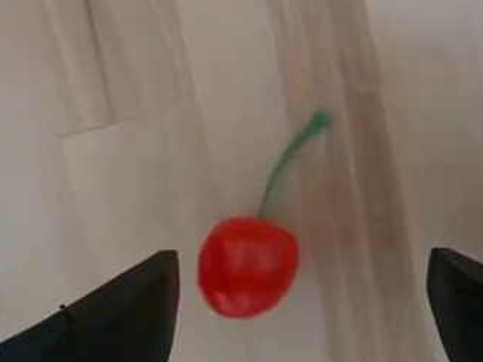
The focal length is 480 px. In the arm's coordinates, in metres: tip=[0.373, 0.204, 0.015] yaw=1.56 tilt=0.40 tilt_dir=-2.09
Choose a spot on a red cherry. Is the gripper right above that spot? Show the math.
Red cherry: pixel (250, 266)
Going straight down, the gripper lands at: (318, 247)
Error right in the picture ≈ -0.012 m
Error up in the picture ≈ 0.000 m
Picture right, in the arm's axes = (cos(yaw), sin(yaw)) = (cos(1.56), sin(1.56)) = (0.011, 1.000)
Picture up, in the arm's axes = (-sin(yaw), cos(yaw)) = (-1.000, 0.011)
Move = error right × picture right + error up × picture up = -0.012 × (0.011, 1.000) + 0.000 × (-1.000, 0.011) = (0.000, -0.012) m
Target = tip + move = (0.373, 0.204) + (0.000, -0.012) = (0.373, 0.192) m
Length of the move = √(0.000² + (-0.012)²) = 0.012 m
Lined up (within 0.02 m)? 0.012 < 0.02, so yes
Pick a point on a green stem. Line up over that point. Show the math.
Green stem: pixel (319, 120)
Going straight down, the gripper lands at: (318, 247)
Error right in the picture ≈ 0.000 m
Error up in the picture ≈ 0.033 m
Picture right, in the arm's axes = (cos(yaw), sin(yaw)) = (cos(1.56), sin(1.56)) = (0.011, 1.000)
Picture up, in the arm's axes = (-sin(yaw), cos(yaw)) = (-1.000, 0.011)
Move = error right × picture right + error up × picture up = 0.000 × (0.011, 1.000) + 0.033 × (-1.000, 0.011) = (-0.033, 0.000) m
Target = tip + move = (0.373, 0.204) + (-0.033, 0.000) = (0.340, 0.204) m
Length of the move = √((-0.033)² + 0.000²) = 0.033 m
Lined up before the move (within 0.02 m)? 0.033 ≥ 0.02, so no
